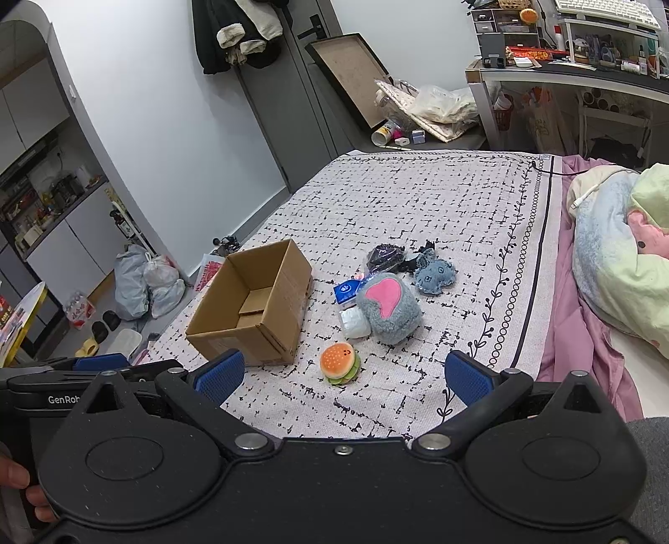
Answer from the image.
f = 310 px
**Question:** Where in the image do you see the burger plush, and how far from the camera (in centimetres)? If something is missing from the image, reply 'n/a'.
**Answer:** (341, 363), 39.5 cm

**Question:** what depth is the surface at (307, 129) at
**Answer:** 167.8 cm.

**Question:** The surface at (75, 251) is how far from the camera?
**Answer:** 188.6 cm.

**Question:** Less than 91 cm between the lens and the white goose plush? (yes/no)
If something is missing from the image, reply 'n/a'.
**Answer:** n/a

